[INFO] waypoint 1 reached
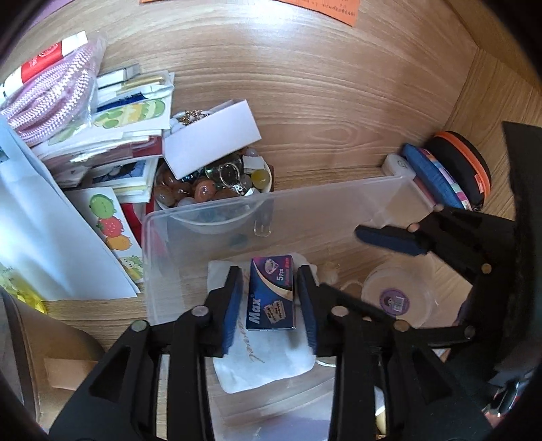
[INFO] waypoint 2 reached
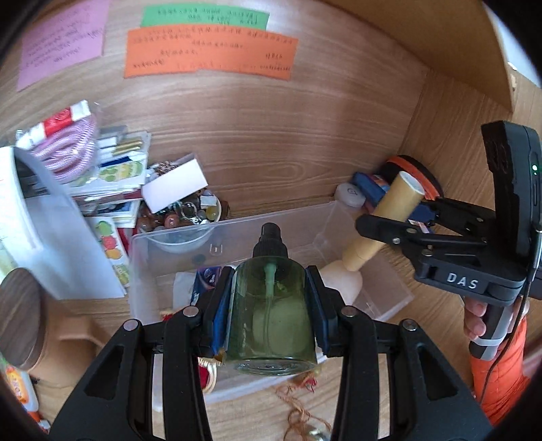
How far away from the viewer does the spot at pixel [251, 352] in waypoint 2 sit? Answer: 6.7 centimetres
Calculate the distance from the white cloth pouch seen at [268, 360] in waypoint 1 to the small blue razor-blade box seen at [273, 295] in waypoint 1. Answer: 4.2 centimetres
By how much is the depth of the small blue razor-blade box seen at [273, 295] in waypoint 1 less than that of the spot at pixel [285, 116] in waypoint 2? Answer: 15.8 centimetres
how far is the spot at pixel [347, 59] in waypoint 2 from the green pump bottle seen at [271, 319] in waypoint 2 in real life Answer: 34.0 centimetres
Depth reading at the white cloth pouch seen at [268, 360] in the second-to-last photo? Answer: 10.5 centimetres
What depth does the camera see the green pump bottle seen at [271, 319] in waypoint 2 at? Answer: 7.9 centimetres
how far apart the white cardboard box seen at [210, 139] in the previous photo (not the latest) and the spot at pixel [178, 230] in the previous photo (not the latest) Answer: 7.0 centimetres
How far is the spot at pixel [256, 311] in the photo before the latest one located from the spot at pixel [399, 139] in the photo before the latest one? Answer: 36.7 centimetres
